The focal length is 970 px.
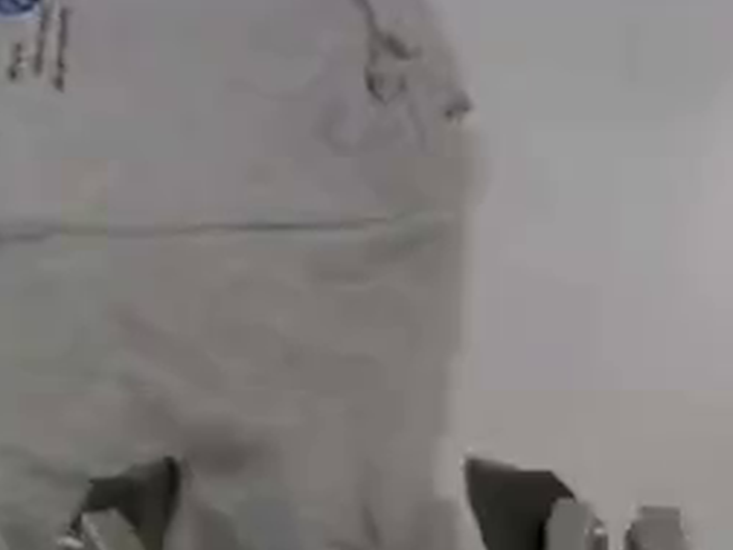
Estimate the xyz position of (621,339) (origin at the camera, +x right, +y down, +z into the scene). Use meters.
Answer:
(0.078, 0.020, 0.302)

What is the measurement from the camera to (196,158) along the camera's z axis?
362 millimetres

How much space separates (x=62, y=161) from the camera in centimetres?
34.9

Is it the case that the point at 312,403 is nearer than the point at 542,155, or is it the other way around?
the point at 312,403

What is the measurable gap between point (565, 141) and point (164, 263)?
18.9cm

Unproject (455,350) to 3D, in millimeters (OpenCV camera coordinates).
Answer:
(26, 22, 288)

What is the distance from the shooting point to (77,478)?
0.738 ft

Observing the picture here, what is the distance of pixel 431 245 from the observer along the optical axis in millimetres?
333

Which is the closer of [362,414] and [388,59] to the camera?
[362,414]

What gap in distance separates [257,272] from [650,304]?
128mm

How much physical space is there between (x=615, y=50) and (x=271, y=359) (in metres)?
0.30

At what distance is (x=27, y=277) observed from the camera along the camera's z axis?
0.29 meters

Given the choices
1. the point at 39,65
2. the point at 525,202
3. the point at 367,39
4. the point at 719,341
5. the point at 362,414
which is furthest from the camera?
the point at 367,39

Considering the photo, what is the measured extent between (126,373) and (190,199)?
0.10 metres

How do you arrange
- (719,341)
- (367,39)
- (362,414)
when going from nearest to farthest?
(362,414) < (719,341) < (367,39)

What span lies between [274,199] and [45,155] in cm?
8.8

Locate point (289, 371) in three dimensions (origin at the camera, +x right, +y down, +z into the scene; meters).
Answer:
(-0.022, 0.027, 0.270)

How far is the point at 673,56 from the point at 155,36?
0.856ft

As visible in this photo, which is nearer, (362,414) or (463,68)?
(362,414)

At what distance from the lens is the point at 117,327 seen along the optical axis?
274mm

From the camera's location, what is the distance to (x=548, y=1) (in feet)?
1.80

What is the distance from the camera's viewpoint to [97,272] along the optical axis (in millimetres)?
295

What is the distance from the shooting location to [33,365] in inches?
10.10
